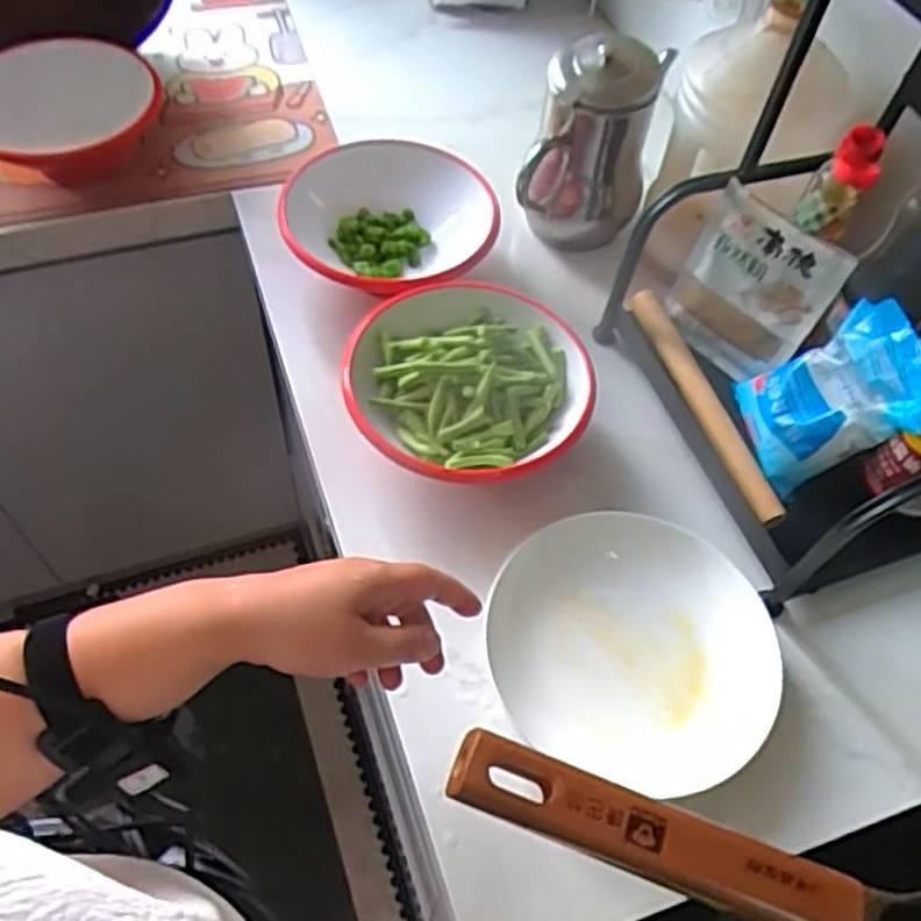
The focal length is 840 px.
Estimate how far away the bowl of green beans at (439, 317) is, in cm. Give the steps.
Edge pixels: (340, 381), (596, 381)
Physical size ≈ 20.9 cm
Size in pixels = 596 - 340 = 256 px
Distance = focal length × physical size / size in pixels = 840 × 20.9 / 256 = 68.6 cm
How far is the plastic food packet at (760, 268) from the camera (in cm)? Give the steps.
Edge pixels: (792, 224), (706, 357)
Physical size ≈ 13.2 cm
Size in pixels = √((792 - 706)² + (357 - 224)²) = 158 px
Distance = focal length × physical size / size in pixels = 840 × 13.2 / 158 = 70.2 cm
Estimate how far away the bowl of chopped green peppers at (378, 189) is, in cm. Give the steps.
Edge pixels: (277, 217), (502, 217)
Physical size ≈ 20.9 cm
Size in pixels = 502 - 277 = 225 px
Distance = focal length × physical size / size in pixels = 840 × 20.9 / 225 = 78.0 cm
